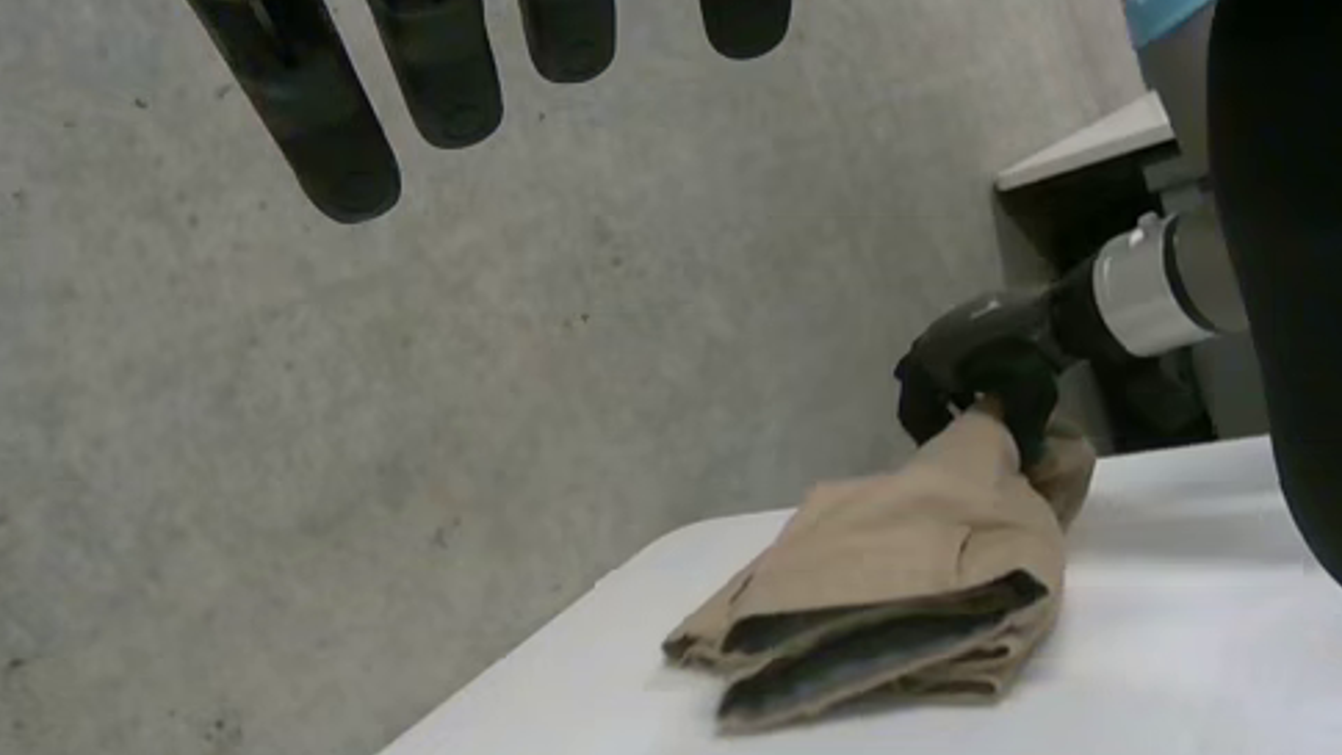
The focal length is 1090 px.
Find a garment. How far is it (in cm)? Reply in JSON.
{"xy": [911, 582], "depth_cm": 52.3}
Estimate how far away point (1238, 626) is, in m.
0.507
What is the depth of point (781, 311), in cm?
120.7
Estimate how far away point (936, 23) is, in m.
1.645
